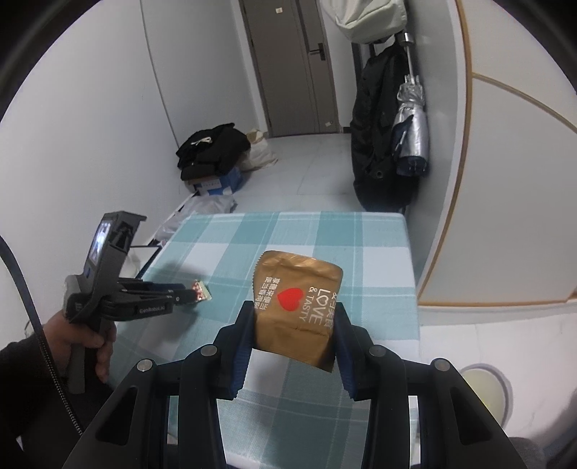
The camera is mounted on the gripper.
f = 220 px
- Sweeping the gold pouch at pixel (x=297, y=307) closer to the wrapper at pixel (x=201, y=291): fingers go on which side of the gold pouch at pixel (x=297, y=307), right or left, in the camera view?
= right
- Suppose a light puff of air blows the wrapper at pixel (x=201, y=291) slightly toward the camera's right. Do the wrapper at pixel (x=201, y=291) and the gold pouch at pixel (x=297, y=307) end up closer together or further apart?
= closer together
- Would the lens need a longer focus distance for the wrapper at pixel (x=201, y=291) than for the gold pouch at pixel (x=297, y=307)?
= yes
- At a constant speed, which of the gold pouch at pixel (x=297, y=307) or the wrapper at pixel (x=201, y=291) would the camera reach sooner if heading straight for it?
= the gold pouch
